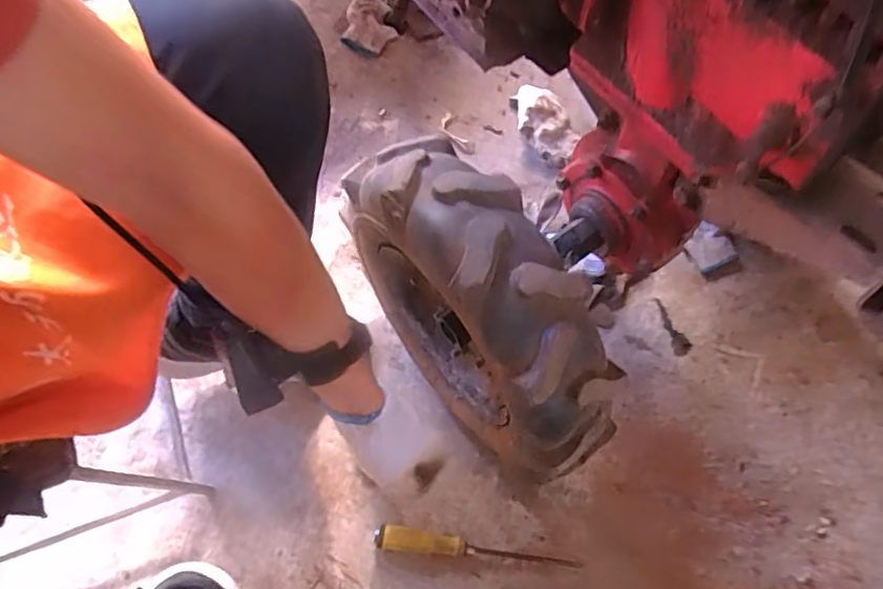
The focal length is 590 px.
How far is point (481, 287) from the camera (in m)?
0.56
